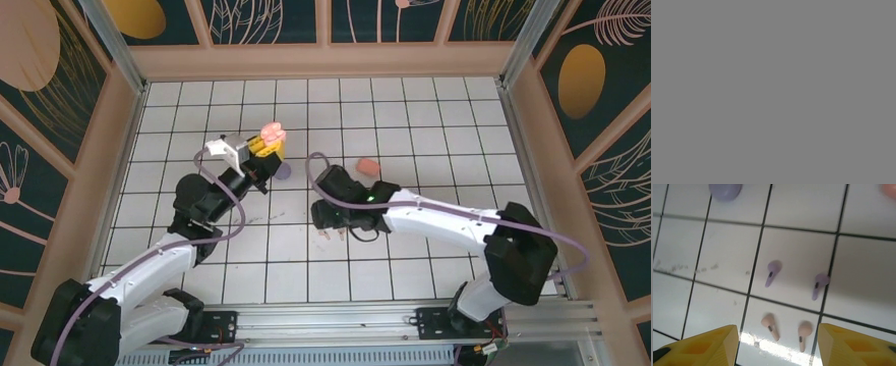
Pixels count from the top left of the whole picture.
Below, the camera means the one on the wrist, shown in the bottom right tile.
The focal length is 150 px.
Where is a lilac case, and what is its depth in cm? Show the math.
Pixel: (725, 189)
Edge pixels: (710, 192), (739, 192)
Apparent size = 739 − 710 = 29 px
Physical size ≈ 4.2 cm
Distance from the camera = focal length × physical size ÷ apparent size = 150 × 4.2 ÷ 29 = 21.7 cm
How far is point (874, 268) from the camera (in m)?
0.17
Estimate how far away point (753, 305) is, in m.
0.21
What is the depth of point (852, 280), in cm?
17.4
